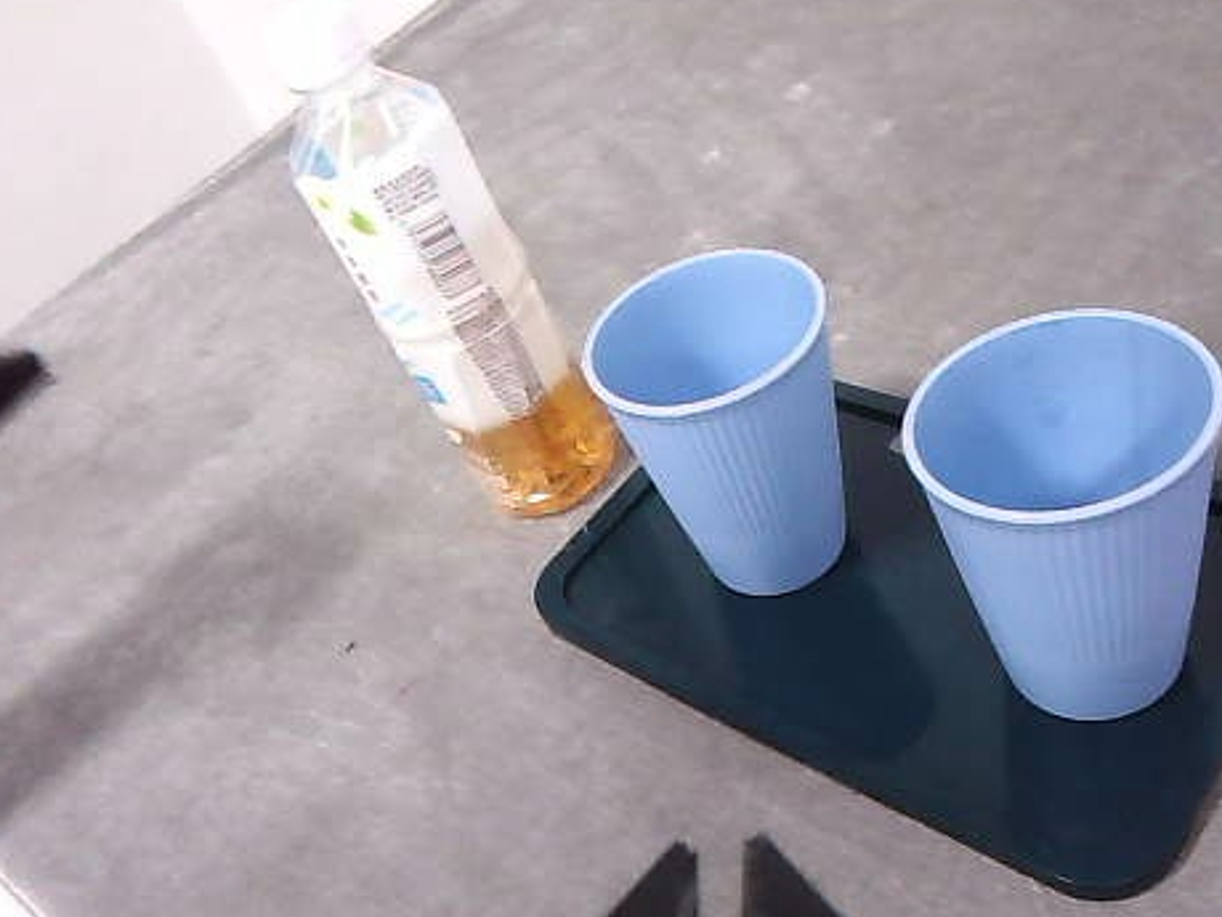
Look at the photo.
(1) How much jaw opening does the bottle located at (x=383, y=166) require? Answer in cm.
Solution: 6.2 centimeters
